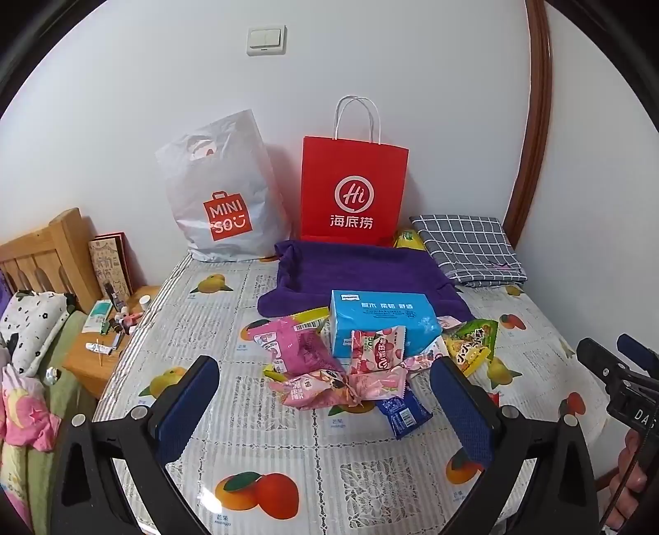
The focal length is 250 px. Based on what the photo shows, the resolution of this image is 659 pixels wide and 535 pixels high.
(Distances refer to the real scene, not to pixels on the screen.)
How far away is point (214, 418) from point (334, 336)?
0.624 ft

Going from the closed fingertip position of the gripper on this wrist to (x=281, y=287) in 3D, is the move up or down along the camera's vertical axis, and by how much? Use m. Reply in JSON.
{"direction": "up", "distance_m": 0.033}

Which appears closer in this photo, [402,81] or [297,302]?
[297,302]

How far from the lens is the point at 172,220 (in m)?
0.61

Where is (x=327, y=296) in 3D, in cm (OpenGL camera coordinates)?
(0.4, -1.8, -40.6)

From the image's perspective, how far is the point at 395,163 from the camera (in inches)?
18.97

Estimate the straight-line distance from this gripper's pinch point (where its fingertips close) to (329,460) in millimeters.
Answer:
176

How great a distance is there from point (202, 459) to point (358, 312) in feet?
0.89

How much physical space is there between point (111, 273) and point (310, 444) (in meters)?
0.80

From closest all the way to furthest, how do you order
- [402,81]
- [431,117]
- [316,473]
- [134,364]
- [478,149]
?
[316,473]
[134,364]
[402,81]
[431,117]
[478,149]

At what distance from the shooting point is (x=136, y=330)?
1.119 ft

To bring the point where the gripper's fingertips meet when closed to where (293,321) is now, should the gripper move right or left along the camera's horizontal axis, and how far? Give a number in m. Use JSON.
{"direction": "left", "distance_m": 0.038}

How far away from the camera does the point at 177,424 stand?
6.5 cm

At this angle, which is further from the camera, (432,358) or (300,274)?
(300,274)

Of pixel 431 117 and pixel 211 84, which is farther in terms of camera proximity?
pixel 431 117

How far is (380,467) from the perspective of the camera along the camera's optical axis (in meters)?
0.22

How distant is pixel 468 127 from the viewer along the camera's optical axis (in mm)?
515

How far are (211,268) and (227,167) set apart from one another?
0.22 meters

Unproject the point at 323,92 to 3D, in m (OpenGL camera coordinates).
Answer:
(-0.004, 0.447, -0.462)

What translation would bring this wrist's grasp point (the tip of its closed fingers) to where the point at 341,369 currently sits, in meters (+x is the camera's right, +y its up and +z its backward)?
(0.022, -0.076, -0.193)

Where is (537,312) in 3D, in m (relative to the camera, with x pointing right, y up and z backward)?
(0.524, -0.067, -0.460)

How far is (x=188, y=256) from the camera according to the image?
551mm

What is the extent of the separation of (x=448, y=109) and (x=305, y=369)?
2.264 ft

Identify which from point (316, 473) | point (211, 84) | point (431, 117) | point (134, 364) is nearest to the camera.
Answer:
point (316, 473)

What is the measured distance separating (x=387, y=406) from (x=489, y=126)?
2.508 ft

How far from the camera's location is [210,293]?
1.458 feet

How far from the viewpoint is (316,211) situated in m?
0.54
